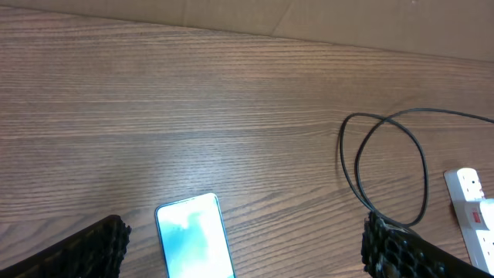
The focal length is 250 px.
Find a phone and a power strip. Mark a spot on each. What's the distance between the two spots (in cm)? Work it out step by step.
Phone: at (189, 219), depth ≈ 30.1 cm
Power strip: at (461, 177), depth ≈ 45.6 cm
Gap across the image ≈ 46.5 cm
Depth gap = 45.6 - 30.1 = 15.5 cm
Distance = sqrt(gap across the image^2 + depth gap^2) = sqrt(46.5^2 + 15.5^2) = 49.0 cm
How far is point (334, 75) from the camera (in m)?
0.45
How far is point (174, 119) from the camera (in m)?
0.34
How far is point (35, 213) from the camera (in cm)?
26.3
